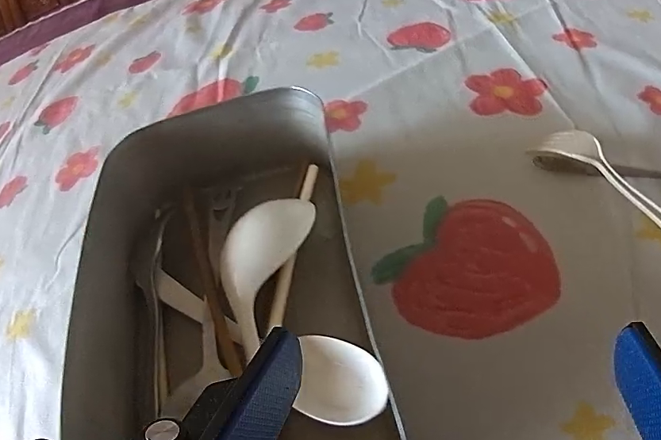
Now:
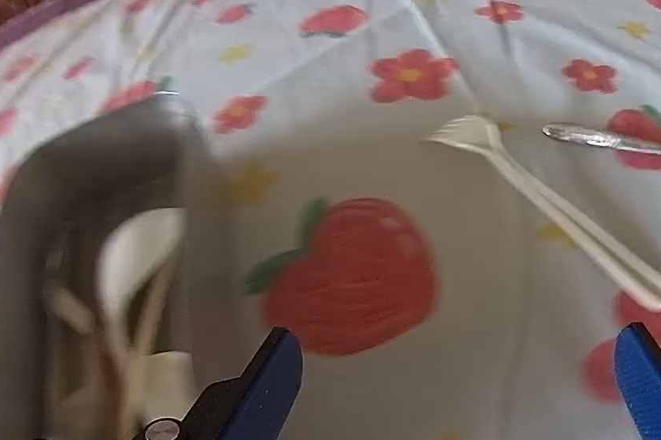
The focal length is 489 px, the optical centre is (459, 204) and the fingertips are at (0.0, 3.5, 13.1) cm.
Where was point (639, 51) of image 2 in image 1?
out of view
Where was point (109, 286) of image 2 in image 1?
[238, 271]
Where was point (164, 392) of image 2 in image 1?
[309, 376]
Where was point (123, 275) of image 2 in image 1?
[254, 260]
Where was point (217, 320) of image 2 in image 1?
[370, 306]
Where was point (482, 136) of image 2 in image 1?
[591, 148]
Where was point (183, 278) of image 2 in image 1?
[326, 265]
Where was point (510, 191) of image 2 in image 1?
[615, 197]
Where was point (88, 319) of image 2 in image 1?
[200, 306]
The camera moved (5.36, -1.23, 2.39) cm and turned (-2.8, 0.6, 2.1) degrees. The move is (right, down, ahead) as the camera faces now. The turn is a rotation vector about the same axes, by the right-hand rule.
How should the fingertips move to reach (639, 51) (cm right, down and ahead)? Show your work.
Match in image 1: out of view, so can't triangulate
Depth ≈ 30.2 cm
Right of the camera ≈ 12.1 cm
Down from the camera ≈ -10.3 cm
Offset = (right, down, depth) - fingertips = (12.1, -10.3, 30.2) - (0.0, 3.5, 13.1) = (12.1, -13.8, 17.1) cm
Between the fingers? no
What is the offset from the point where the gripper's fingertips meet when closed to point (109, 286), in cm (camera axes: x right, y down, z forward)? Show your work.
Match in image 1: (238, 271)
Lens distortion: too large to triangulate
Depth ≈ 16.5 cm
Right of the camera ≈ -14.7 cm
Down from the camera ≈ 3.5 cm
Offset = (right, down, depth) - fingertips = (-14.7, 3.5, 16.5) - (0.0, 3.5, 13.1) = (-14.7, 0.0, 3.4) cm
Between the fingers? no
